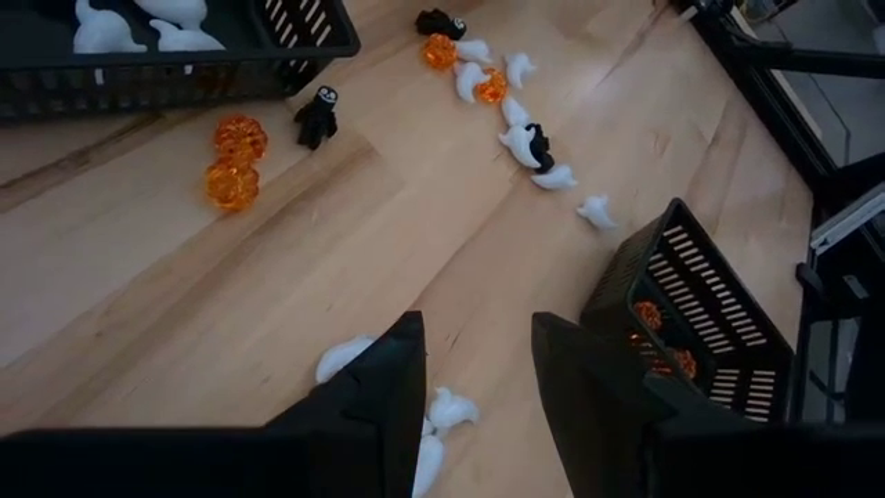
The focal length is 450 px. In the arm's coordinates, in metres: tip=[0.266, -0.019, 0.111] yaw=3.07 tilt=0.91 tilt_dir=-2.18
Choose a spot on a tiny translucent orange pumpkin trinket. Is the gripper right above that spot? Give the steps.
Tiny translucent orange pumpkin trinket: at (440, 53)
Spot straight below the gripper: (323, 380)
Offset right in the image ≈ 0.050 m
Offset up in the image ≈ 0.210 m
Image right, in the arm's axes = (cos(yaw), sin(yaw)) = (cos(3.07), sin(3.07)) = (-0.997, 0.072)
Image up, in the arm's axes = (-sin(yaw), cos(yaw)) = (-0.072, -0.997)
Move = offset right × image right + offset up × image up = 0.050 × (-0.997, 0.072) + 0.210 × (-0.072, -0.997) = (-0.065, -0.206) m
Target = tip + move = (0.266, -0.019) + (-0.065, -0.206) = (0.201, -0.225) m
Length of the move = √((-0.065)² + (-0.206)²) = 0.216 m
Lined up (within 0.02 m)? 0.216 ≥ 0.02, so no
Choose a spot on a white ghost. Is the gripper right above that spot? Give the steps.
White ghost: at (517, 139)
Spot straight below the gripper: (323, 380)
Offset right in the image ≈ 0.112 m
Offset up in the image ≈ 0.164 m
Image right, in the arm's axes = (cos(yaw), sin(yaw)) = (cos(3.07), sin(3.07)) = (-0.997, 0.072)
Image up, in the arm's axes = (-sin(yaw), cos(yaw)) = (-0.072, -0.997)
Move = offset right × image right + offset up × image up = 0.112 × (-0.997, 0.072) + 0.164 × (-0.072, -0.997) = (-0.123, -0.155) m
Target = tip + move = (0.266, -0.019) + (-0.123, -0.155) = (0.143, -0.174) m
Length of the move = √((-0.123)² + (-0.155)²) = 0.198 m
Lined up (within 0.02 m)? 0.198 ≥ 0.02, so no
